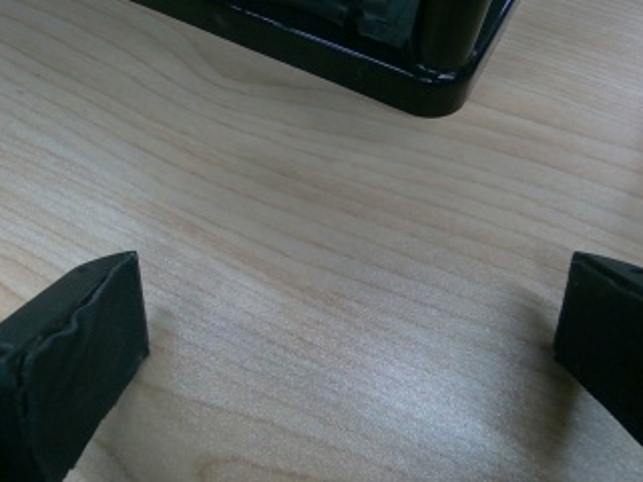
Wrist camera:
Which of the point at column 270, row 43 and the point at column 461, row 426 is at the front, depth-wise? -> point at column 461, row 426
Which of the point at column 135, row 380 and the point at column 145, row 73 is at the front, depth-wise? -> point at column 135, row 380
Which of the point at column 362, row 197 and the point at column 567, row 450 is at the front, depth-wise? -> point at column 567, row 450
Find the real distance, not the image one, between the point at column 135, row 380 and the point at column 567, row 450. (Unit: millimetres) Roughly is fine. Number only. -> 88
Let me check the distance from the point at column 107, row 332 to the point at column 362, row 197. (Unit: millimetres) Roughly is fine. Number only. -> 67
The point at column 107, row 332 — depth? (Unit: millimetres) Roughly is fine. Number only. -> 68
dist the point at column 270, row 43 to the point at column 145, row 73? (Unit: millimetres) Roughly is fine. Number only. -> 39
